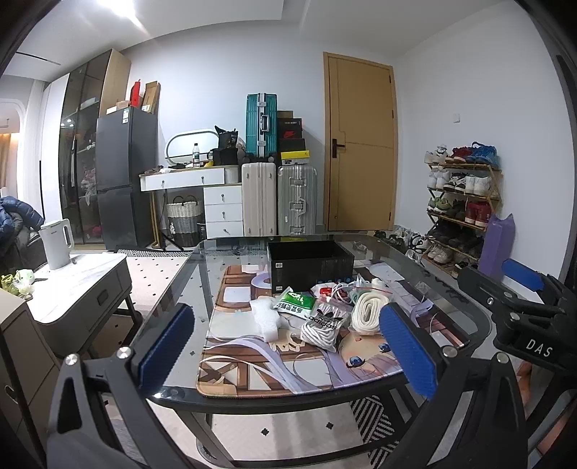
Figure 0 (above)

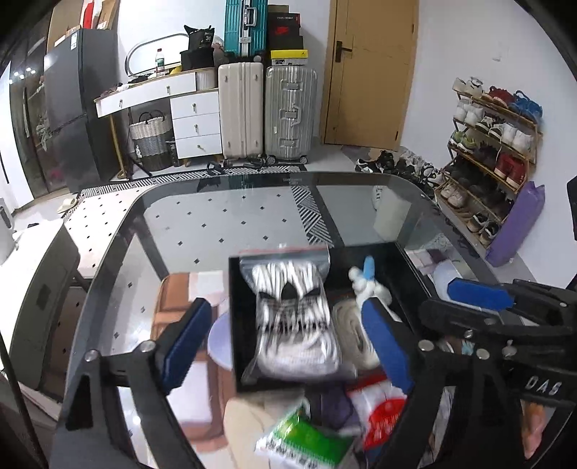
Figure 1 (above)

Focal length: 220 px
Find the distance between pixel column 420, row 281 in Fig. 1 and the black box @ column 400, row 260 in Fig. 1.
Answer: Just about 0.03 m.
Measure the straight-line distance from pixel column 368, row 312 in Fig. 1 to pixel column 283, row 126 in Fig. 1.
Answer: I'd say 1.50 m.
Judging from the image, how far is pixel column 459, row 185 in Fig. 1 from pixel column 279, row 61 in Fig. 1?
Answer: roughly 1.52 m
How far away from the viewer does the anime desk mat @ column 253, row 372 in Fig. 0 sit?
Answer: It's about 0.25 m away.
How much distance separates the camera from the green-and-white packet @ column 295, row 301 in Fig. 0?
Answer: About 0.39 m from the camera.
